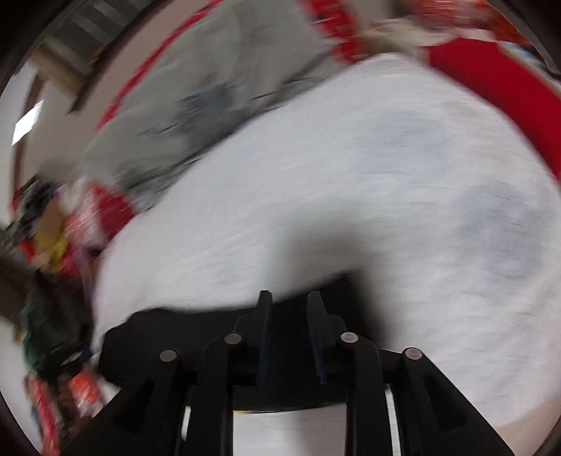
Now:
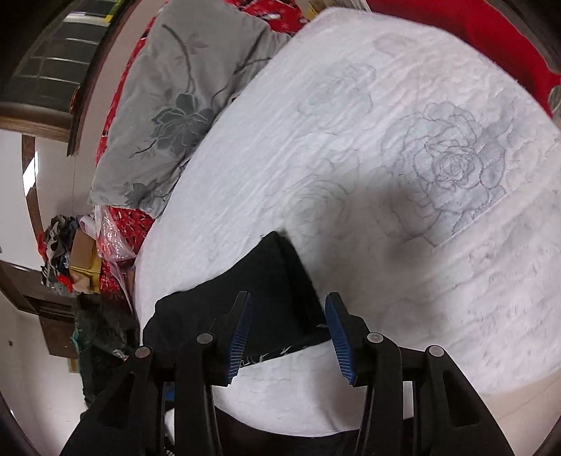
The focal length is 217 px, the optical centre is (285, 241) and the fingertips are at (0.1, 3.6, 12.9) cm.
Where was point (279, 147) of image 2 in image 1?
[335, 178]
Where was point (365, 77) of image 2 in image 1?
[436, 137]
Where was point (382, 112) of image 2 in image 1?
[453, 175]
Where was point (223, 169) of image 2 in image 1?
[251, 182]
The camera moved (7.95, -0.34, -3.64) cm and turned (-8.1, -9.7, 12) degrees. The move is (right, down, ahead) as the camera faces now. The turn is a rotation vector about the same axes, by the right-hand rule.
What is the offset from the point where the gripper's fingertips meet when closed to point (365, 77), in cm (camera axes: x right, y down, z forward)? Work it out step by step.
Match in image 1: (436, 137)
Lens distortion: too large to triangulate
Estimated depth ~ 16.1 cm
Right of the camera ~ 8.1 cm
Down from the camera ~ -16.6 cm
Offset = (right, down, depth) - fingertips = (8.1, -16.6, 16.1) - (0.1, 3.6, 12.9) = (8.0, -20.2, 3.2) cm
Between the fingers? no
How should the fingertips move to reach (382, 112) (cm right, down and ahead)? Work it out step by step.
Match in image 1: (453, 175)
Lens distortion: too large to triangulate
Estimated depth ~ 14.8 cm
Right of the camera ~ 8.3 cm
Down from the camera ~ -11.1 cm
Offset = (right, down, depth) - fingertips = (8.3, -11.1, 14.8) - (0.1, 3.6, 12.9) = (8.2, -14.7, 1.9) cm
Between the fingers? no
